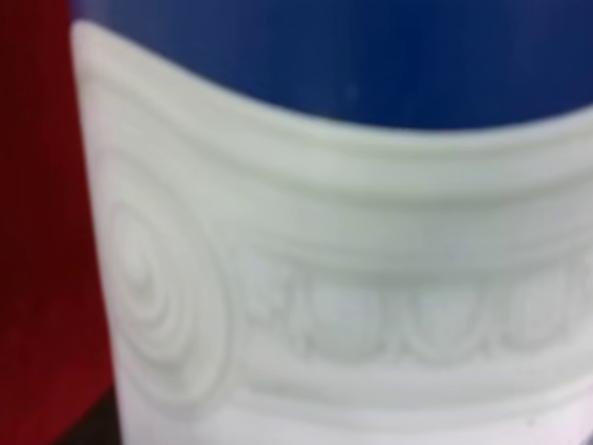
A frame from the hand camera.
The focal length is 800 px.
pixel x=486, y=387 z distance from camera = 6.6 centimetres.
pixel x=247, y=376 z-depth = 6.6 centimetres.
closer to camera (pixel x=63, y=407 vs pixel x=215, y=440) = Pixel x=215, y=440.
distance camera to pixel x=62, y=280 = 29.6 centimetres.
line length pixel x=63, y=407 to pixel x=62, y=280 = 4.6 centimetres.
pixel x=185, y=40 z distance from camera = 6.0 centimetres.
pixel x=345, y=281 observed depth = 6.2 centimetres.
